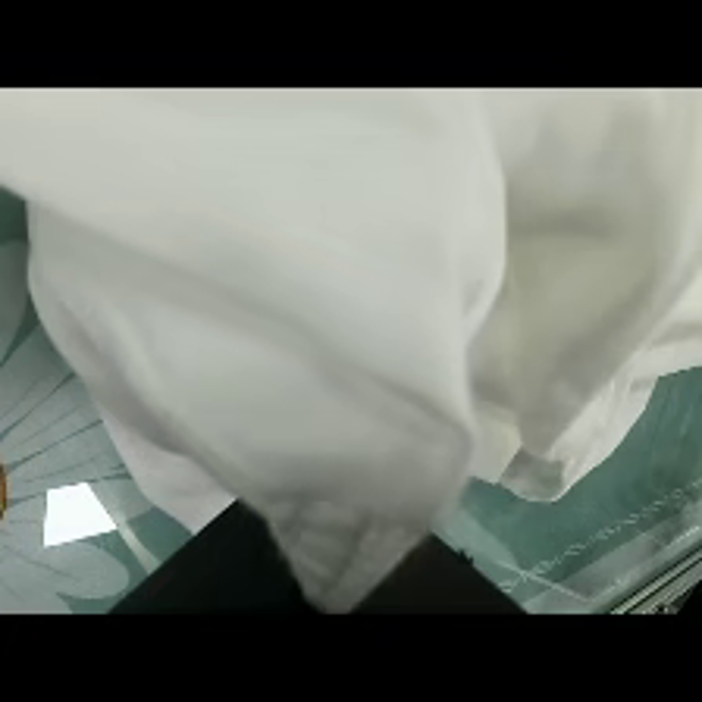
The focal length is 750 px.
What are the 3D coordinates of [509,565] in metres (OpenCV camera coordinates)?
(0.089, 0.099, 0.368)

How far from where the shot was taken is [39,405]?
0.560 feet

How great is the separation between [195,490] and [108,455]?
2.8 cm

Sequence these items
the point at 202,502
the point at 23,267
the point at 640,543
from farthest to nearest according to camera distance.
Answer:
the point at 640,543, the point at 202,502, the point at 23,267

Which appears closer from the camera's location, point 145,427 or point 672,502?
point 145,427

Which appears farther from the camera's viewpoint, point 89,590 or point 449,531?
point 449,531

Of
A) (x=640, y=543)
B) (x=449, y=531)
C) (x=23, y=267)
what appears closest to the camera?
(x=23, y=267)

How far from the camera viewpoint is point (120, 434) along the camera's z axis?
18.6cm

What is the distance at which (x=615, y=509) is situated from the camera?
0.441m

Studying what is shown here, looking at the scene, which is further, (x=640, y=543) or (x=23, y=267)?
(x=640, y=543)

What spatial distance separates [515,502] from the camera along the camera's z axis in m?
0.352

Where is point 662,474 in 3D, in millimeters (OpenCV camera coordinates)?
(212, 71, 476)

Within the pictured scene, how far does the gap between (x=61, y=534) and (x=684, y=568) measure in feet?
1.732

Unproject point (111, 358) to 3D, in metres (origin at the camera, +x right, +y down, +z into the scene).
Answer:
(-0.050, -0.001, 0.175)

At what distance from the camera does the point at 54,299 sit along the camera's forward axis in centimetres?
16.6

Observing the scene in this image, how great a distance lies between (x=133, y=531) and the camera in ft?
0.662

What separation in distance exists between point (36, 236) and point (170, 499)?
0.079 m

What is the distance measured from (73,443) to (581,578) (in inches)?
13.81

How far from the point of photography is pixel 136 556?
0.205m

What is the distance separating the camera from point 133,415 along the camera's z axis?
0.595ft

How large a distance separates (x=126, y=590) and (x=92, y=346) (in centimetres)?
7.5

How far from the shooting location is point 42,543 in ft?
0.603
